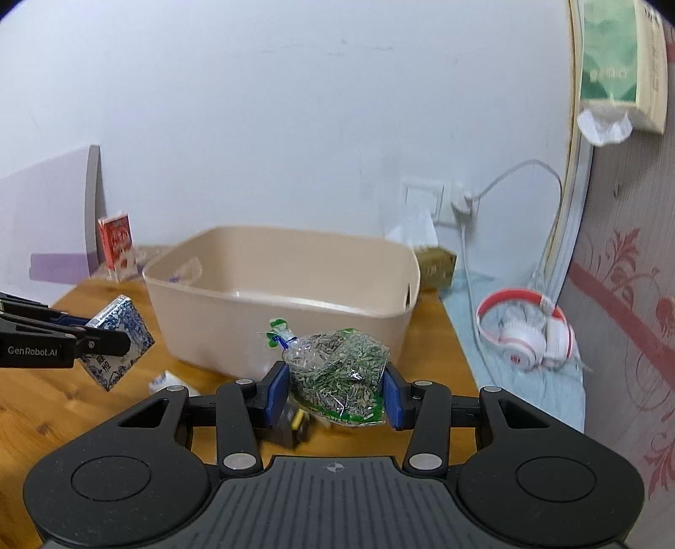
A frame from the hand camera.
estimated depth of point [175, 139] ... 598 millimetres
depth of point [322, 40] ... 483 millimetres
viewer distance to point [539, 361] ... 441 millimetres
distance point [333, 41] to point [125, 85] ... 530 millimetres
depth at point [333, 41] ... 483 millimetres
point [377, 406] camera depth ... 122 millimetres
